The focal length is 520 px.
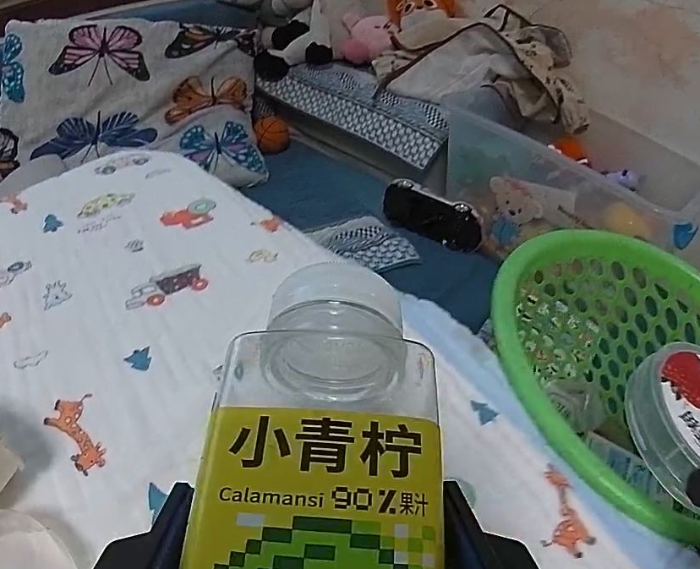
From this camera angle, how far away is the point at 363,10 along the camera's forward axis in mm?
1144

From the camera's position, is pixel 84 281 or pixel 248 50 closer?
pixel 84 281

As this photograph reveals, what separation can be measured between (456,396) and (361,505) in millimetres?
177

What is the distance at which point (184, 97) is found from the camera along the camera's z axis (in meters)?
1.043

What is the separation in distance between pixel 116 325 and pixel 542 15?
0.985 m

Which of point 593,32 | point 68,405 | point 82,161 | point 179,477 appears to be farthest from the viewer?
point 82,161

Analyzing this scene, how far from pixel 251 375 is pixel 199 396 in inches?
5.89

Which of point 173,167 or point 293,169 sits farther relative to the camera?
point 293,169

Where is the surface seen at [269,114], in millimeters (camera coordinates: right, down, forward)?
(-193, -429, 1245)

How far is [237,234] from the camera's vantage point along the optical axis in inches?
14.33

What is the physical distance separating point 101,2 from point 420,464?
5.029 feet

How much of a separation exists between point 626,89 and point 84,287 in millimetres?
943

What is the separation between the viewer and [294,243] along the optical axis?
1.181 ft

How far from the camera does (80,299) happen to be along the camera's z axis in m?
0.301

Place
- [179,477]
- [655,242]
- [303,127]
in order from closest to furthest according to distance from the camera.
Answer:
1. [179,477]
2. [655,242]
3. [303,127]

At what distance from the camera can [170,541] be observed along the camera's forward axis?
84 millimetres

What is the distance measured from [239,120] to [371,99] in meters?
0.296

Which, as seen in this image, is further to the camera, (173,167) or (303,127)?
(303,127)

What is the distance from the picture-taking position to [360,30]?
1.093 meters

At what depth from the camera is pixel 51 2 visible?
1087 mm

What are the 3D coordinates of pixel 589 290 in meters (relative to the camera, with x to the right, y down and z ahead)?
(0.206, -0.001, 0.416)

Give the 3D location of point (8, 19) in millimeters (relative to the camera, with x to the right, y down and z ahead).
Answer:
(-857, -740, 1022)

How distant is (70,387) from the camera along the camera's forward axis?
0.807ft
